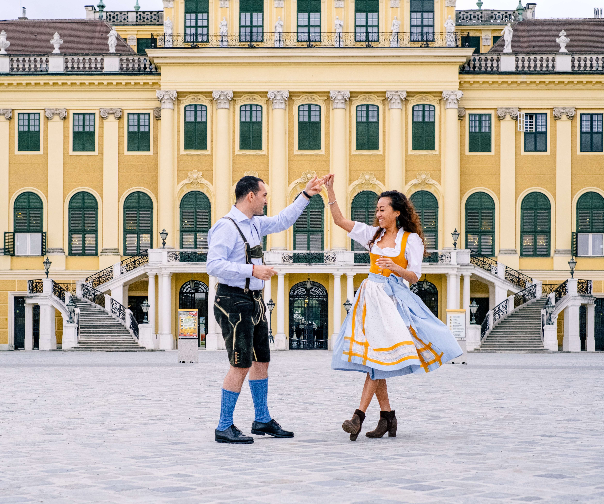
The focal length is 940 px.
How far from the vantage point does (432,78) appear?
124 feet

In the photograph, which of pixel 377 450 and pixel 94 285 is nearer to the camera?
pixel 377 450

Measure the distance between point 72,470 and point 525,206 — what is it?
3398 cm

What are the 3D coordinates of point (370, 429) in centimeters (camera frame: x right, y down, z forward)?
(57, 148, 788)

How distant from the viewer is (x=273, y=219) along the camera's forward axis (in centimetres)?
770

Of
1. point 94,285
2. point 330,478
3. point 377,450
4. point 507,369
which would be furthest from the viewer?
point 94,285

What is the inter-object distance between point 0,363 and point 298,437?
16.9 meters

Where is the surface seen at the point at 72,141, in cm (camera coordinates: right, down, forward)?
(-940, -451, 3862)

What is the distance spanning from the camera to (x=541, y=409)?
31.9 feet

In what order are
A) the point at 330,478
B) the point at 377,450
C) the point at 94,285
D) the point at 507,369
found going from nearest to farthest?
the point at 330,478 < the point at 377,450 < the point at 507,369 < the point at 94,285

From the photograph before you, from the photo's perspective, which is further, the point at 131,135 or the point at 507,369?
the point at 131,135

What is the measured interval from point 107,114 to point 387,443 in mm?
33333

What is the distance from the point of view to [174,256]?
3616 cm

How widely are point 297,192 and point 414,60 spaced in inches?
277

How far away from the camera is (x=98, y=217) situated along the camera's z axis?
126 ft

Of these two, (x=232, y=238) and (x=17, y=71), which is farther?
(x=17, y=71)

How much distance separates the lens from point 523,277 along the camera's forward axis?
3703 cm

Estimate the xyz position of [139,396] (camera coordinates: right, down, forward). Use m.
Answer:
(-1.99, 1.78, 11.59)

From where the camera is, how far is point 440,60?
3744cm

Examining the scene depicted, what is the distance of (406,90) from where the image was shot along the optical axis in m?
37.7

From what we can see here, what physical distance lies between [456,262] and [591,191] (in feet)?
22.8

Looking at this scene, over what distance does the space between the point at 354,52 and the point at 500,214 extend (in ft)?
28.6

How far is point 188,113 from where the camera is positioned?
3812cm
